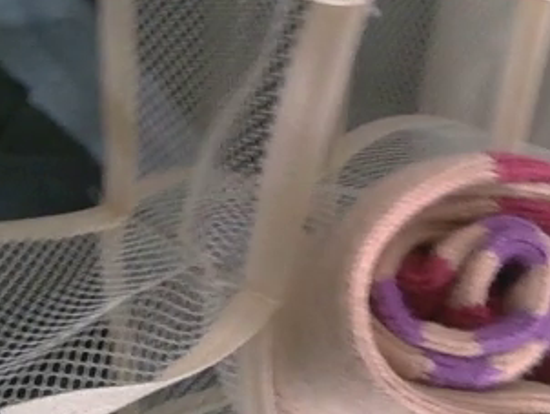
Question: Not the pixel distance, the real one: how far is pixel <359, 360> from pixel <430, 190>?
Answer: Best guess: 0.031 metres.

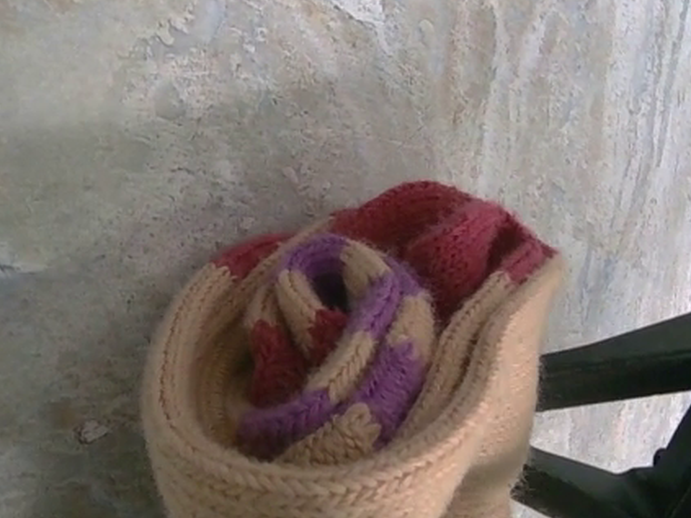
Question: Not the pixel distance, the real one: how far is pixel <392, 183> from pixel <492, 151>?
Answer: Best guess: 0.037 metres.

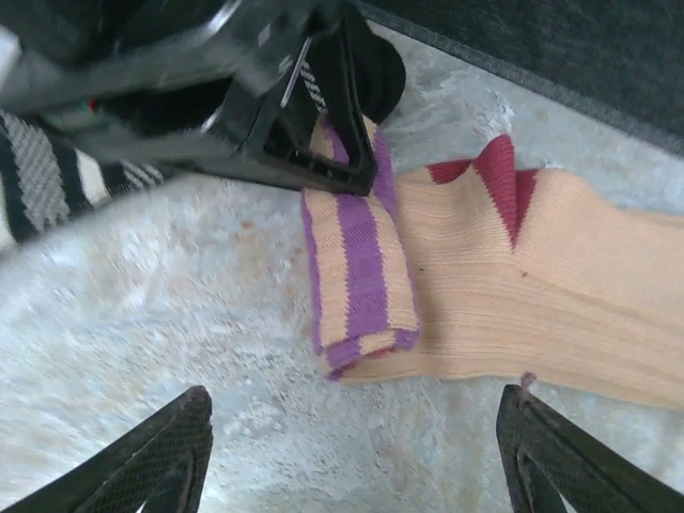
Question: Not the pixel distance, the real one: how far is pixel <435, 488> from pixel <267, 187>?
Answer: Best guess: 0.139 metres.

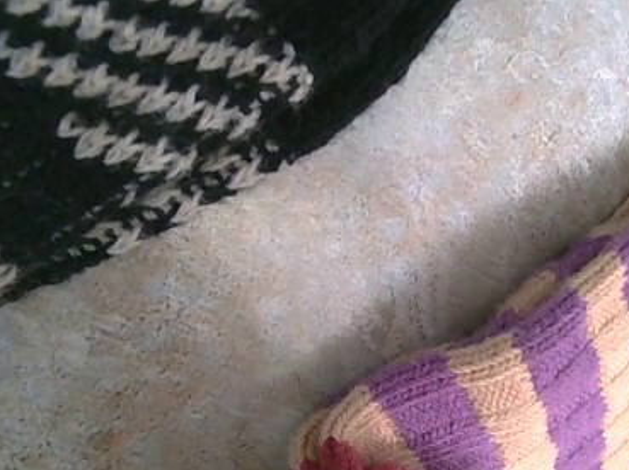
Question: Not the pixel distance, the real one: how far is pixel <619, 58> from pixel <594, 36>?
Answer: Best guess: 0.007 metres.

